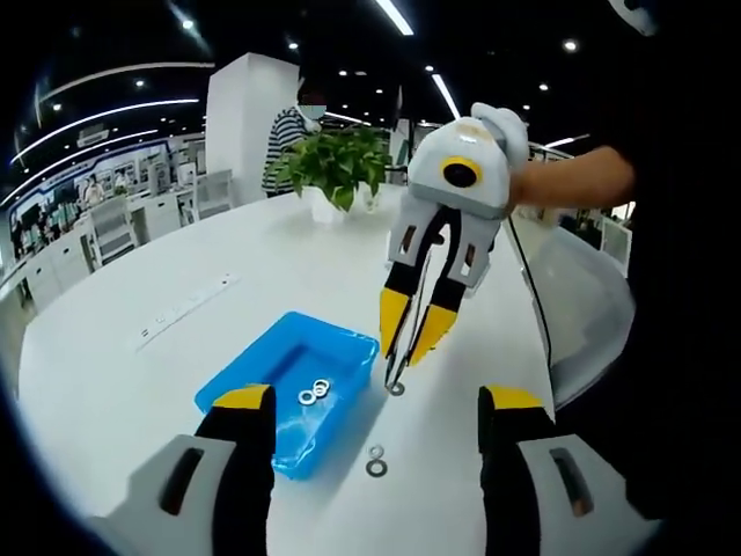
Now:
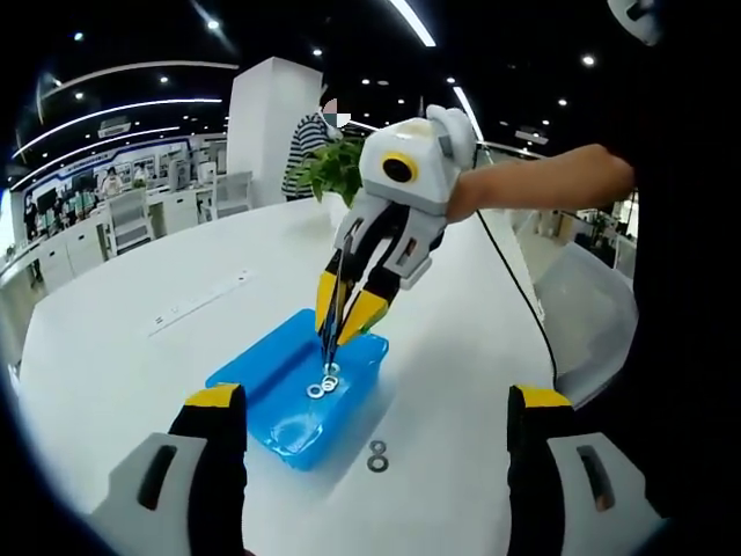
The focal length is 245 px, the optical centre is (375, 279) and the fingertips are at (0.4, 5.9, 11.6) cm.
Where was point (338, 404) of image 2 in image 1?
[332, 410]
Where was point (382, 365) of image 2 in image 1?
[374, 366]
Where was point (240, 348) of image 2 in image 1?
[229, 356]
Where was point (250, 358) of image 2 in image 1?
[240, 366]
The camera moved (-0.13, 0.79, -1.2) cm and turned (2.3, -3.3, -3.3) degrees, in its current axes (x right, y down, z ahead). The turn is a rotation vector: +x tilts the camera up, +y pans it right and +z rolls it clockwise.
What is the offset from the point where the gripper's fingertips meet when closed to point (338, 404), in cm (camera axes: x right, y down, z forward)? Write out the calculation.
In image 1: (332, 410)
Lens distortion: too large to triangulate
Depth by eye ≈ 18.5 cm
Right of the camera ≈ -3.1 cm
Down from the camera ≈ 10.6 cm
From the fingertips = (right, down, depth) − fingertips = (-3.1, 10.6, 18.5) − (0.4, 5.9, 11.6) = (-3.5, 4.7, 6.9) cm
Between the fingers? no
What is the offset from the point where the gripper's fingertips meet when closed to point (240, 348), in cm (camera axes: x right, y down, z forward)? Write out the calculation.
In image 1: (229, 356)
Lens distortion: too large to triangulate
Depth by eye ≈ 29.1 cm
Right of the camera ≈ -18.6 cm
Down from the camera ≈ 9.5 cm
From the fingertips = (right, down, depth) − fingertips = (-18.6, 9.5, 29.1) − (0.4, 5.9, 11.6) = (-19.0, 3.6, 17.5) cm
Between the fingers? no
